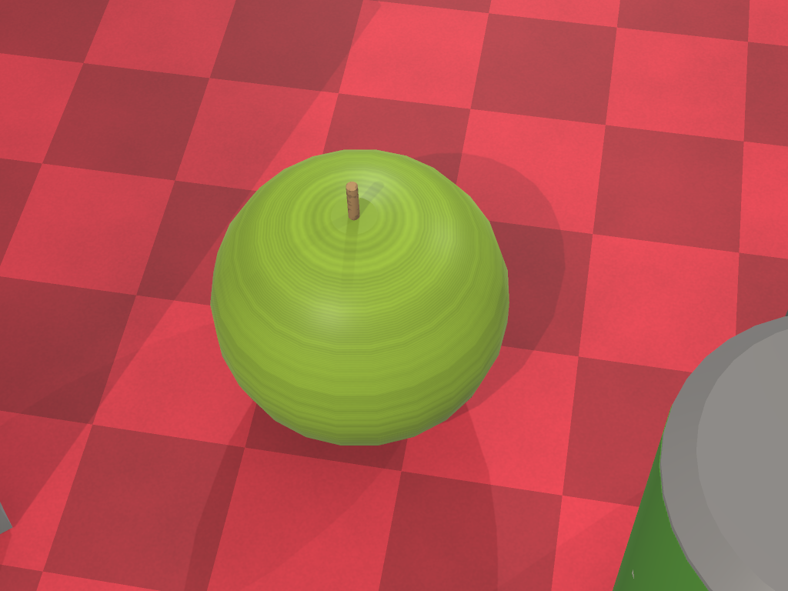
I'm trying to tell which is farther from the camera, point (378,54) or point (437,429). point (378,54)
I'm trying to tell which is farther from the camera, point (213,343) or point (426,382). point (213,343)
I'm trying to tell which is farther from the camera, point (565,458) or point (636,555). point (565,458)
